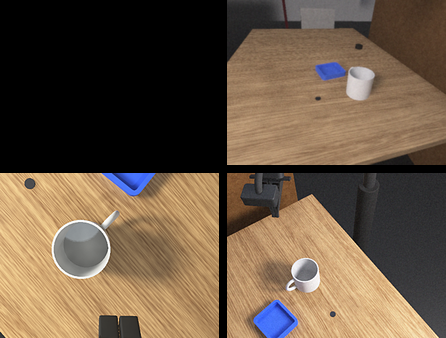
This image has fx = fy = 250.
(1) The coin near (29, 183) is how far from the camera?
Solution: 425 millimeters
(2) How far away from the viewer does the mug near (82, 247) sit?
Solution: 437 millimeters
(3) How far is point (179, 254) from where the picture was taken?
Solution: 442 millimeters
